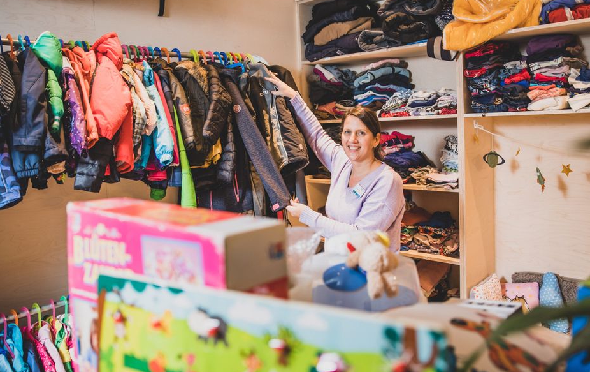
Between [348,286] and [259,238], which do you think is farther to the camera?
[348,286]

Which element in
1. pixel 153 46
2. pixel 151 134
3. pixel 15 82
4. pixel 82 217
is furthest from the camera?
pixel 153 46

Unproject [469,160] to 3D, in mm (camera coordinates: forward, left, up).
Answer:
(2907, -988, 144)

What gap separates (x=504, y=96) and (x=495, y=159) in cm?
41

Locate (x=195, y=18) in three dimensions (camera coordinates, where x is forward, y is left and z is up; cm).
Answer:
(301, 58, 98)

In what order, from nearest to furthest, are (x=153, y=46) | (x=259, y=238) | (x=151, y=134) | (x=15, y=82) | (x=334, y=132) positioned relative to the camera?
(x=259, y=238) < (x=15, y=82) < (x=151, y=134) < (x=153, y=46) < (x=334, y=132)

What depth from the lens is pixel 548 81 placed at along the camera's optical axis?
264 centimetres

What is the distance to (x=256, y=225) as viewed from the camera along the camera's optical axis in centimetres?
55

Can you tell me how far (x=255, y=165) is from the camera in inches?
94.9

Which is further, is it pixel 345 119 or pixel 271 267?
pixel 345 119

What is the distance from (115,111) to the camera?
198 cm

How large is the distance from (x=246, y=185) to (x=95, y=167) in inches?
29.8

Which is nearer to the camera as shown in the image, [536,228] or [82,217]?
[82,217]

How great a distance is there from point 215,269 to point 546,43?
2.65 m

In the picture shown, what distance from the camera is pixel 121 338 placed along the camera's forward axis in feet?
1.90

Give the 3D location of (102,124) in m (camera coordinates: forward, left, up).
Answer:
(1.94, 0.73, 0.23)

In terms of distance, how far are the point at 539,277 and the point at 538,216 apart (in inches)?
14.1

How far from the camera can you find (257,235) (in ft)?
1.75

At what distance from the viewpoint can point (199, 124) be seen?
2291mm

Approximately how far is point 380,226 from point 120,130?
3.81 ft

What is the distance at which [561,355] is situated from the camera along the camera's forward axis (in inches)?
17.0

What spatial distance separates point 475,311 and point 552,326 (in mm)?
2348

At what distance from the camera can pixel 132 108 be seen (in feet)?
6.84
